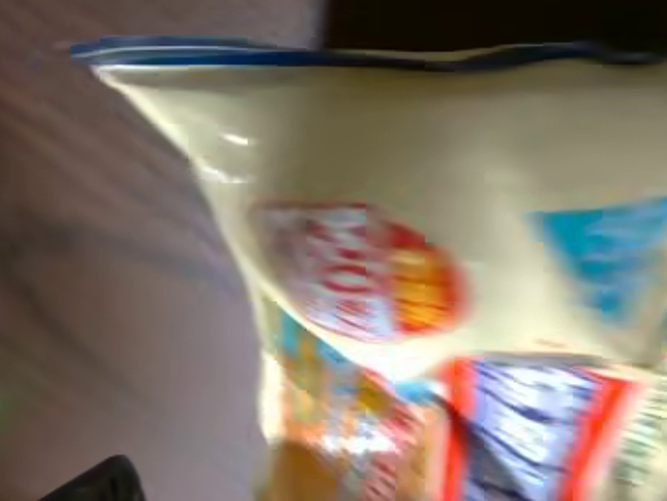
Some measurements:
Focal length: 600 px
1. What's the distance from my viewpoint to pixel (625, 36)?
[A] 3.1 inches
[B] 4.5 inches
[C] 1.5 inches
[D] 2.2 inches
B
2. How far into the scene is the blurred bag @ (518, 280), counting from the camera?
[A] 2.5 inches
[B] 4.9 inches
B
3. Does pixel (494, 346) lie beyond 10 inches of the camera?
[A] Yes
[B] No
B
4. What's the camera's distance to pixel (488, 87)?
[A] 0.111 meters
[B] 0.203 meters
A
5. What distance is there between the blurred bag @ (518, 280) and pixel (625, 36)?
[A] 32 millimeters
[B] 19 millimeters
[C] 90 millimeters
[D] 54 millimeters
D
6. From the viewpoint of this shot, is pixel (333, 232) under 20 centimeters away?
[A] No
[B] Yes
B
